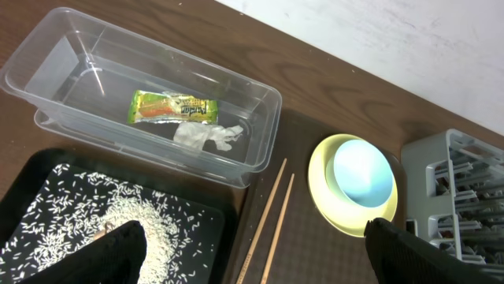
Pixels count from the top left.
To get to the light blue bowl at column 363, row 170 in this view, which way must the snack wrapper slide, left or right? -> right
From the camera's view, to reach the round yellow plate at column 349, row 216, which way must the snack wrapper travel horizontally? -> right
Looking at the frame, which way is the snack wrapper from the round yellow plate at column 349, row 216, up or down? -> up
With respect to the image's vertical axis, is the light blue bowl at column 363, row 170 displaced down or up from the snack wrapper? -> down
